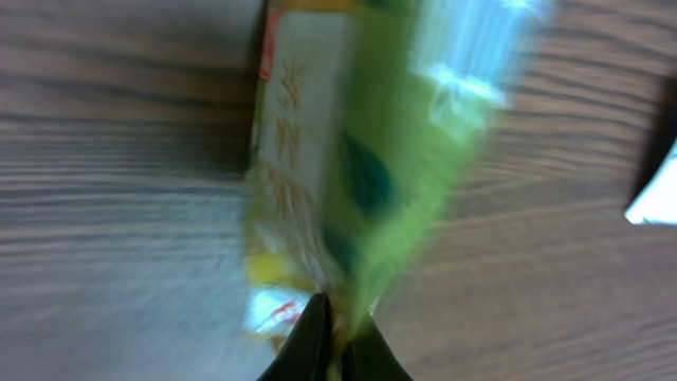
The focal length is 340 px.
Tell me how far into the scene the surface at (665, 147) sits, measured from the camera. I'd say 0.158 m.
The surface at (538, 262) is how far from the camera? About 0.162 m from the camera.
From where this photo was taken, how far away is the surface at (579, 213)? The camera is 0.157 m from the surface at (579, 213).
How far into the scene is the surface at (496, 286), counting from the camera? I'd estimate 0.160 m.
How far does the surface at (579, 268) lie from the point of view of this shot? It's 0.172 m away.
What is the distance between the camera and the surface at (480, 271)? Estimated at 0.154 m.
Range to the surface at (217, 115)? Roughly 0.101 m.
